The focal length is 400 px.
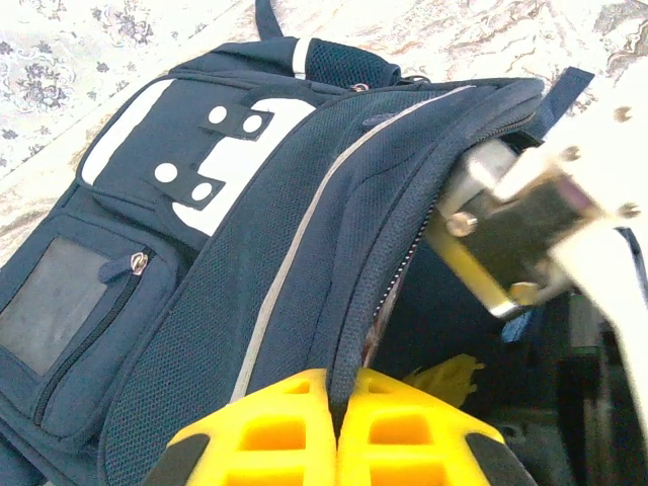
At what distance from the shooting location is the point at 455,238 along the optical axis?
3.83 inches

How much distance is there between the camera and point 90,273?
9.93 inches

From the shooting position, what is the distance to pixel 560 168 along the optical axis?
84 millimetres

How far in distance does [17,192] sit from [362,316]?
0.46 meters

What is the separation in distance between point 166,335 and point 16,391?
4.57 inches

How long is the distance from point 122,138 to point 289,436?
29.3 centimetres

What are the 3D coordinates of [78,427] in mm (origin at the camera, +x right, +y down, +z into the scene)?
(-123, 94, 199)

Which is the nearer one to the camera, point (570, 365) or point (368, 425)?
point (368, 425)

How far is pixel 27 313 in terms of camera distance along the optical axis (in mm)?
255

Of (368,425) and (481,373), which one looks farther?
(481,373)

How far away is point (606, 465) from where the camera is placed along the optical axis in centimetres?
8.6

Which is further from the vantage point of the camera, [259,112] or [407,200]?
[259,112]

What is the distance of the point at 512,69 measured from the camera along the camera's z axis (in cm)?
37.7

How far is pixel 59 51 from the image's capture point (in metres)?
0.39

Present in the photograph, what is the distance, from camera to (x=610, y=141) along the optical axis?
8.2 cm

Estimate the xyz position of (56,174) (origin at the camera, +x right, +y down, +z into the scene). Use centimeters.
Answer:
(-27.1, -7.0, 40.1)

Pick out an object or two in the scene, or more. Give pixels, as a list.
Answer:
- backpack (203,252)

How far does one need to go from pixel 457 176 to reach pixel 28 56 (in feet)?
1.47
